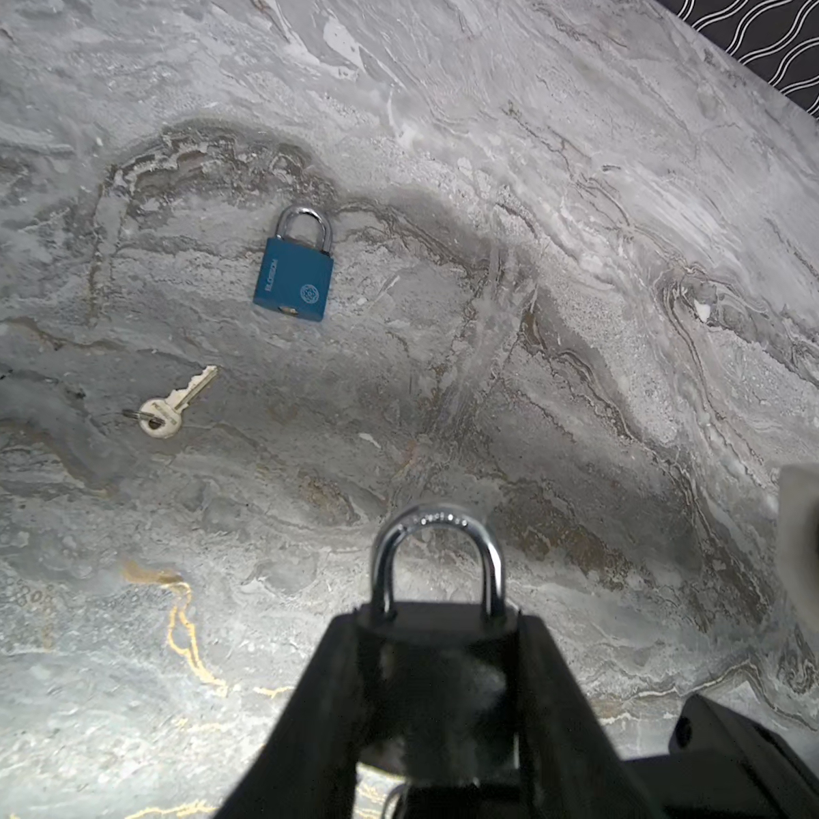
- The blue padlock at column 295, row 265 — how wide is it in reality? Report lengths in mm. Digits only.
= 36
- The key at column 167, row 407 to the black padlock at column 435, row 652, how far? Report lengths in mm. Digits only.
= 202
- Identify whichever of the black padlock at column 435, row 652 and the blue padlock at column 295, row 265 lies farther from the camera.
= blue padlock
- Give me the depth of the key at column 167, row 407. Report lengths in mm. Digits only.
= 225
